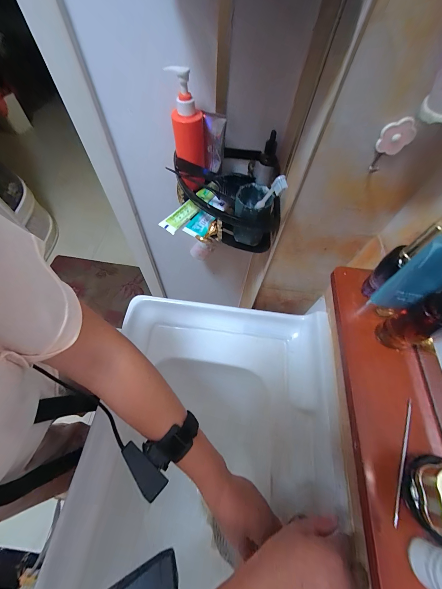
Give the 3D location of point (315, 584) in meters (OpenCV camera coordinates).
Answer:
(0.088, 0.269, 0.209)

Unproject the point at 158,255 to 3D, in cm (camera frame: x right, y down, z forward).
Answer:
(-30.4, -18.6, 108.8)

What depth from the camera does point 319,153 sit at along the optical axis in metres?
0.277

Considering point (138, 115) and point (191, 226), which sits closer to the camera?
point (191, 226)

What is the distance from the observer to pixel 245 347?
562 mm

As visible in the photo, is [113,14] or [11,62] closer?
[113,14]

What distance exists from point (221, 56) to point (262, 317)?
18.81 inches

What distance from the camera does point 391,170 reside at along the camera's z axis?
0.287 meters

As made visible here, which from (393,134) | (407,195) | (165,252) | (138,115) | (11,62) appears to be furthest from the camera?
(165,252)

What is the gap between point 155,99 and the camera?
44.3cm

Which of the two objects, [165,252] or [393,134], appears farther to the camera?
[165,252]

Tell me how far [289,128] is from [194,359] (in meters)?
0.514

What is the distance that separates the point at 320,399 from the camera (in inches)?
18.98

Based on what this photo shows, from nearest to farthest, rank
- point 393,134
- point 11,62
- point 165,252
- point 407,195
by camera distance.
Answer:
point 393,134 < point 407,195 < point 11,62 < point 165,252

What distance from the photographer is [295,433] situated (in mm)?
473

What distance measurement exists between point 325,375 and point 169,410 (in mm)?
359

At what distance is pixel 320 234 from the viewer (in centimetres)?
39.6

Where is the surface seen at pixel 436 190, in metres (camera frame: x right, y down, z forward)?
(0.284, -0.137, 0.297)

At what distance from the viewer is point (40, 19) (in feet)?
1.101

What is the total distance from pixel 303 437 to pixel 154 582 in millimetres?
348

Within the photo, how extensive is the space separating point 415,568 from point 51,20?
753 millimetres

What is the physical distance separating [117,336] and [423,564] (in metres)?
0.340

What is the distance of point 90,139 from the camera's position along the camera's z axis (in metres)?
0.478
